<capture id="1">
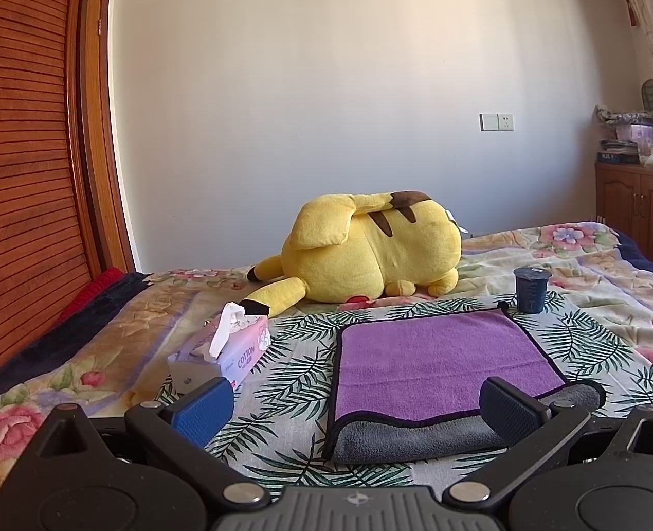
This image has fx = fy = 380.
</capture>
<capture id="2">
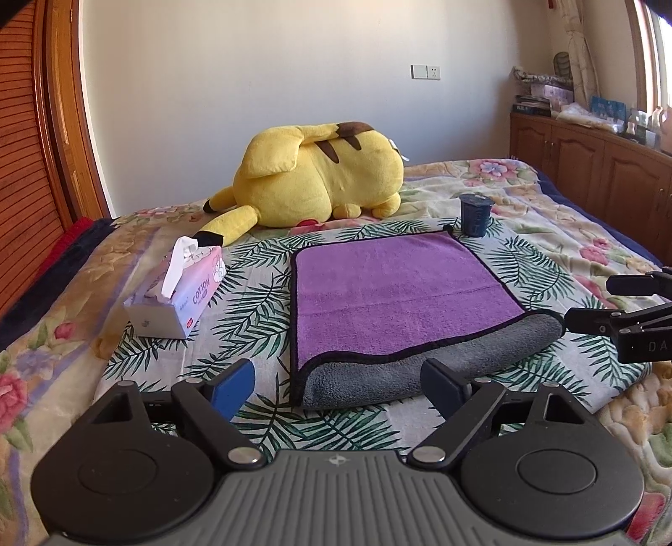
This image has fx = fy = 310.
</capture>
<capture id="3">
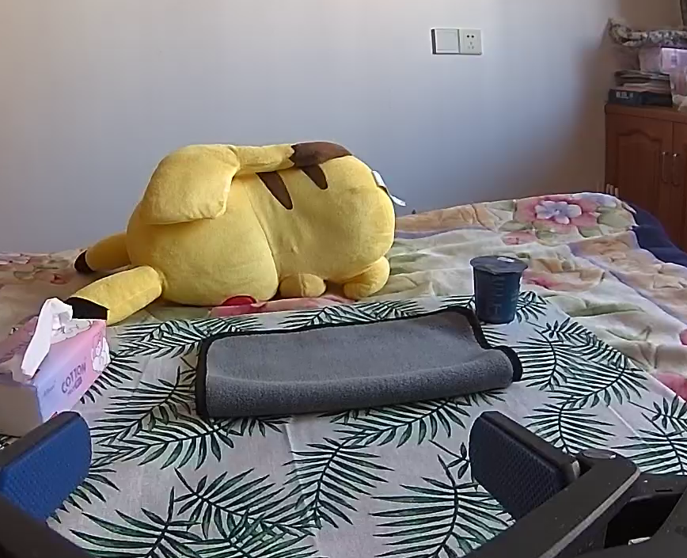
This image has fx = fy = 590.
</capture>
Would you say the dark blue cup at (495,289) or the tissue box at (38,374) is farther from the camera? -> the dark blue cup
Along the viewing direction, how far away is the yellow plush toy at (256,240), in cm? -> 78.7 centimeters
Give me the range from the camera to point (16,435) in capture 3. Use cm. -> 43.6 centimeters
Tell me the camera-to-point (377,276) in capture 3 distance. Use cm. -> 85.3 centimeters
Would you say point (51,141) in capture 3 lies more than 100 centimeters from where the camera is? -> yes
